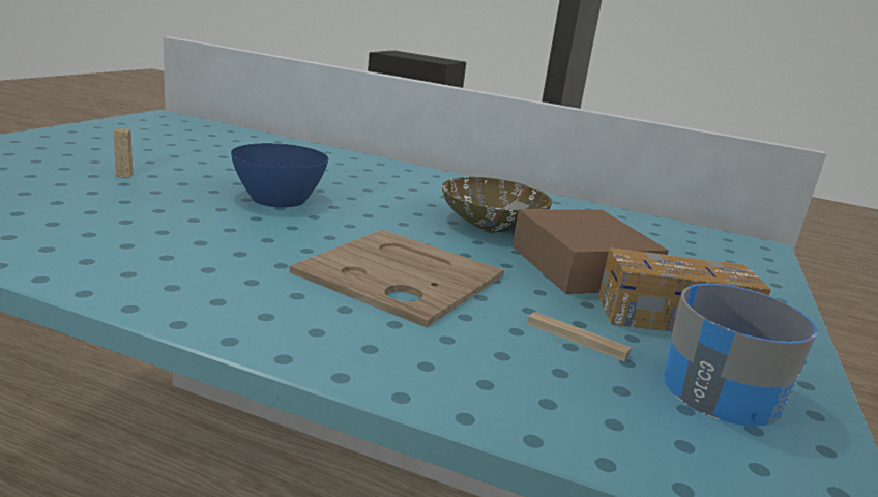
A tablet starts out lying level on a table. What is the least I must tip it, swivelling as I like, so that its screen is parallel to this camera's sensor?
69°.

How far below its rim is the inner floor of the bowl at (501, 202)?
40 millimeters.

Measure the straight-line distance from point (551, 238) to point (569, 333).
165 millimeters.

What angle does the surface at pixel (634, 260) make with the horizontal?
0°.

